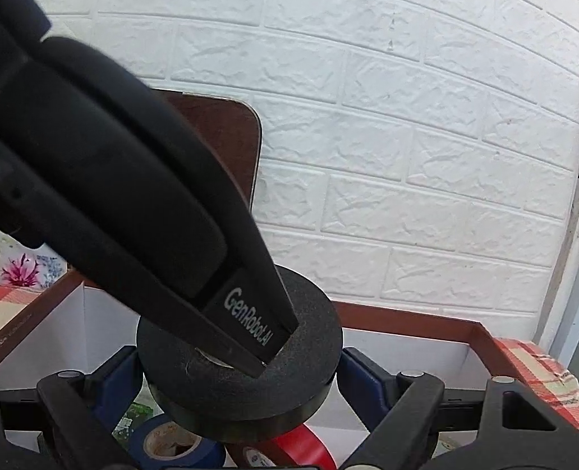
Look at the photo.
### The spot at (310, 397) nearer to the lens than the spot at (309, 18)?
yes

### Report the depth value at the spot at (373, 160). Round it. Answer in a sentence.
The z-distance from the camera to the spot at (373, 160) is 17in.

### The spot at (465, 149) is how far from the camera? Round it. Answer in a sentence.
The spot at (465, 149) sits 18in from the camera.

